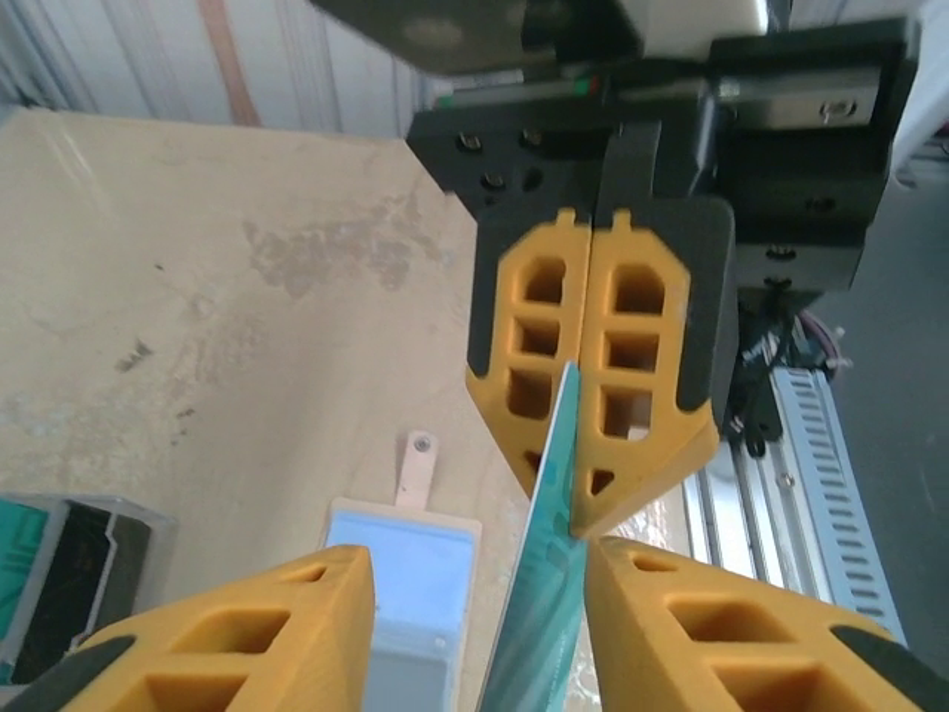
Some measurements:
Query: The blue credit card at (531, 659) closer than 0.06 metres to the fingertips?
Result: yes
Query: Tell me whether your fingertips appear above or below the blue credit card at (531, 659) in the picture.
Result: above
